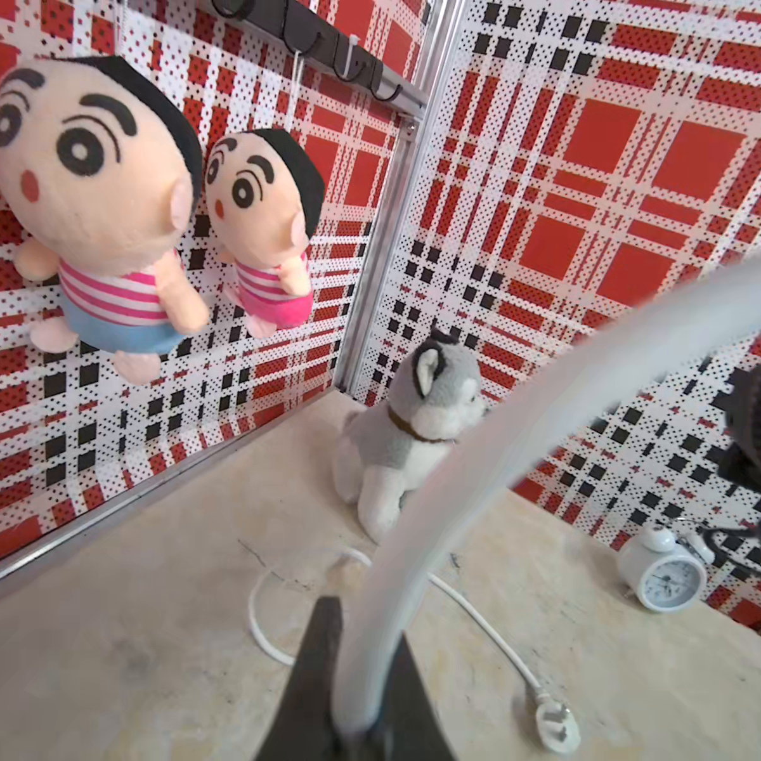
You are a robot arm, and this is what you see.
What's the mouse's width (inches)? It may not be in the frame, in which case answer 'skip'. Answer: skip
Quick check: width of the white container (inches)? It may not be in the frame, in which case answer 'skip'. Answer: skip
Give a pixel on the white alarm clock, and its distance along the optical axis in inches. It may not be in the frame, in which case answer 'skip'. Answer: (661, 572), 20.5 inches
